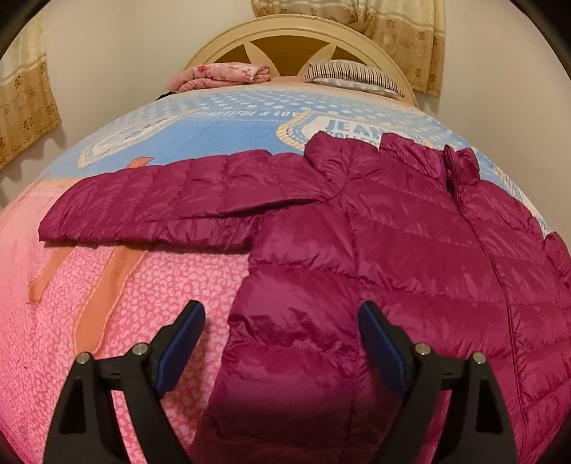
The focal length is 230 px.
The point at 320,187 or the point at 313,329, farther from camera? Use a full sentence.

Between the point at 320,187 and the point at 313,329, the one lying at greater depth is the point at 320,187.

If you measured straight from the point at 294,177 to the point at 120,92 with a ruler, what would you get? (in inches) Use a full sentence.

The point at 294,177 and the point at 120,92 are 84.4in apart.

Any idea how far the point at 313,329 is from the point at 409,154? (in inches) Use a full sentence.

The distance from the point at 313,329 to the point at 409,154 is 11.4in.

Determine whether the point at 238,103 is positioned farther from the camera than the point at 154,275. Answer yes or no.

yes

